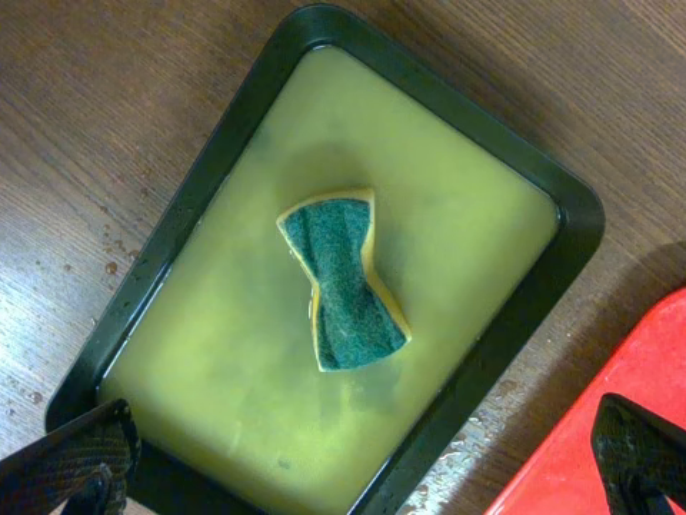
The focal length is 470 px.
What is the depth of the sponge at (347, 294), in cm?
24.6
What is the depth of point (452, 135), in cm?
25.8
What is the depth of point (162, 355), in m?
0.273
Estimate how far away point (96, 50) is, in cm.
25.3
